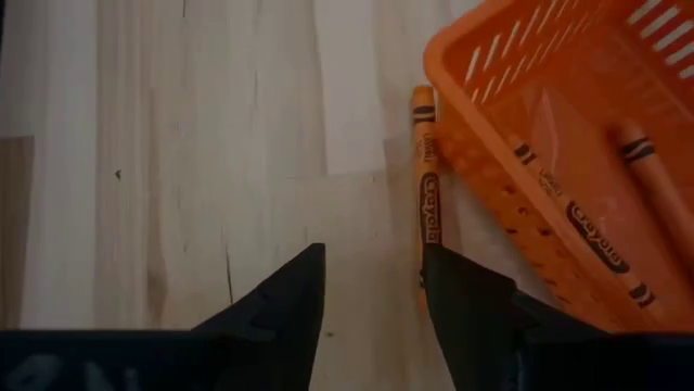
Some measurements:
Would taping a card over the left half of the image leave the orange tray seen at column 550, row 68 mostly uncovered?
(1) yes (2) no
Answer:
(1) yes
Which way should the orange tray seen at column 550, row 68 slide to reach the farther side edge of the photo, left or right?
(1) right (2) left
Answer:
(2) left
